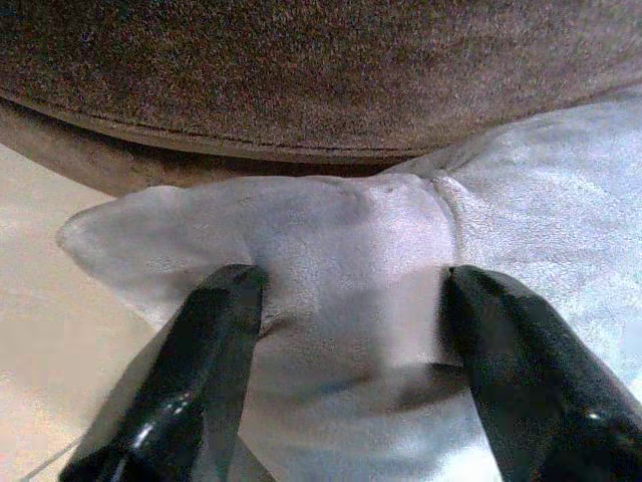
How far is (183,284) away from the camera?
11.2 centimetres

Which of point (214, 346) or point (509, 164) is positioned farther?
point (509, 164)

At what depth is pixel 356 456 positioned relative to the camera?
0.100 metres

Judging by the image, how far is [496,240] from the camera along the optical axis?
111 mm

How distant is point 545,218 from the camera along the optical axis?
0.378ft

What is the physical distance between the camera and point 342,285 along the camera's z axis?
9.8cm

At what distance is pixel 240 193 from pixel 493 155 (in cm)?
7.7

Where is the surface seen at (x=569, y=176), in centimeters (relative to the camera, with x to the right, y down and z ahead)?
(7.3, -2.1, 12.2)

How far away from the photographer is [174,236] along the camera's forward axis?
0.112m

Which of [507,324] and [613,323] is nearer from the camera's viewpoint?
[507,324]

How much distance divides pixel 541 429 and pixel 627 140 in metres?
0.114

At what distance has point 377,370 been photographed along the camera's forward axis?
0.098 meters

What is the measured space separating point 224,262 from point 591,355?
8.1 cm

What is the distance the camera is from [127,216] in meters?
0.114

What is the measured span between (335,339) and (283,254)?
0.080 ft

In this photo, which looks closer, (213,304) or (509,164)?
(213,304)

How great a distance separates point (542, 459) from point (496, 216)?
0.211 ft

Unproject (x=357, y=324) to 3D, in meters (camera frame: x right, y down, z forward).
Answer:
(0.007, 0.019, 0.097)

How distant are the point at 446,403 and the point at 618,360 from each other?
0.173ft

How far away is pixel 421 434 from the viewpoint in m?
0.099

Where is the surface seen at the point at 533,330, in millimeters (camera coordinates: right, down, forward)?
(36, 15, 71)
